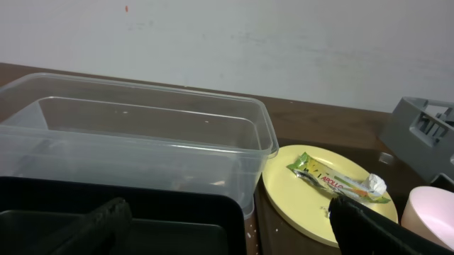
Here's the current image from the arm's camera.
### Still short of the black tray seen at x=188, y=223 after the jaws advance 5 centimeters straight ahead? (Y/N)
Y

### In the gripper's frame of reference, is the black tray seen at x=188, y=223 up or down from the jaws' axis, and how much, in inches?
5.7 inches down

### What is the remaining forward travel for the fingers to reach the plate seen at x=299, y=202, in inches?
6.6 inches

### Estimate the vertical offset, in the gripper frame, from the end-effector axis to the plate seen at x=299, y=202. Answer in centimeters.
15.9 centimeters down

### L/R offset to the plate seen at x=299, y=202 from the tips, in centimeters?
9.7 centimeters right

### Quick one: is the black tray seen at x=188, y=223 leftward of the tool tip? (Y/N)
Y

